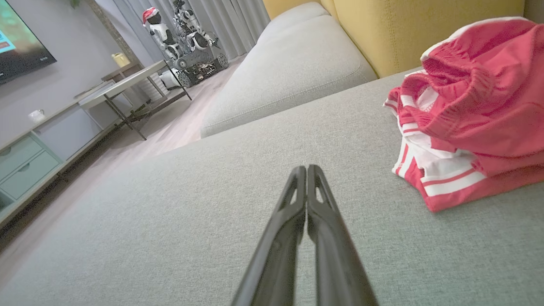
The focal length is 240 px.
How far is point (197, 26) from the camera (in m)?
3.075
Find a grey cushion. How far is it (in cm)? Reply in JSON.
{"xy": [147, 248], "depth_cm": 29.9}
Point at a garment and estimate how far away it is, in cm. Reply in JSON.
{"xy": [503, 109], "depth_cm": 16.9}
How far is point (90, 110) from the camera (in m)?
2.183
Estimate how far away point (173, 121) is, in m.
2.130
